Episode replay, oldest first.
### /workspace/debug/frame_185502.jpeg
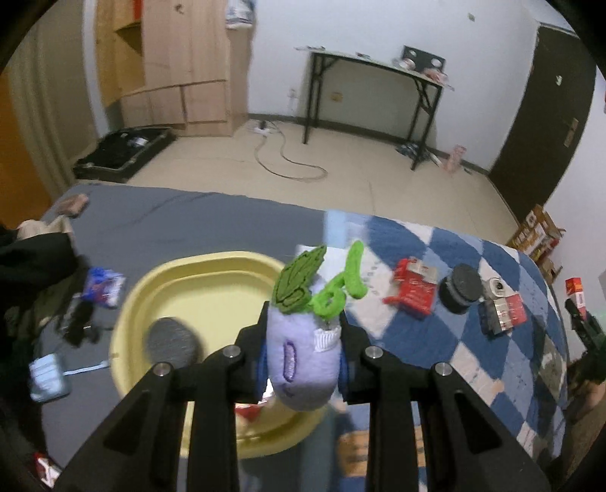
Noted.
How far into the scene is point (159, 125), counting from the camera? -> Approx. 147.3 cm.
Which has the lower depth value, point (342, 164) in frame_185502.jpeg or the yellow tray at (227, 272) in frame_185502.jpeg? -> The yellow tray at (227, 272) in frame_185502.jpeg.
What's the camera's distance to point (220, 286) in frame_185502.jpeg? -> Approx. 31.6 cm.
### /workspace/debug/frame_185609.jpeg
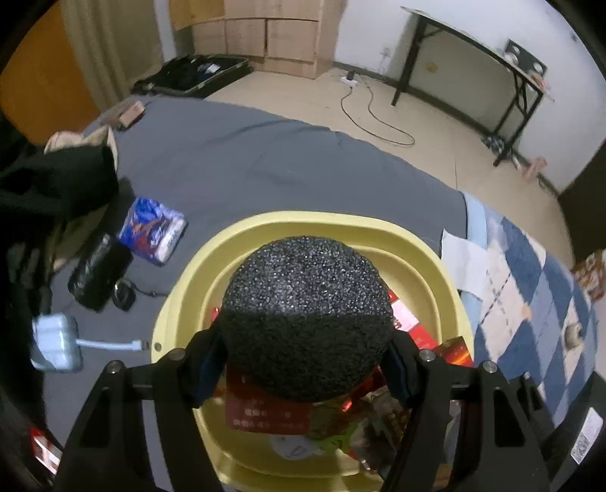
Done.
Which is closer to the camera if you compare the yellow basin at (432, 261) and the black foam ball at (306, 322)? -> The black foam ball.
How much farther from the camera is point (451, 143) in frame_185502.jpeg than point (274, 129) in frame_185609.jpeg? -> 136.6 cm.
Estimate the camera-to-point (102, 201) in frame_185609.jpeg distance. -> Approx. 20.3 cm.
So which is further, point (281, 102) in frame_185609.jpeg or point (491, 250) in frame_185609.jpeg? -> Point (281, 102) in frame_185609.jpeg.
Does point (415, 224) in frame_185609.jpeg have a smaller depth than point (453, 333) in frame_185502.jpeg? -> Yes.
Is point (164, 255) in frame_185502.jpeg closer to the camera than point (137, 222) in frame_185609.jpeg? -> No.
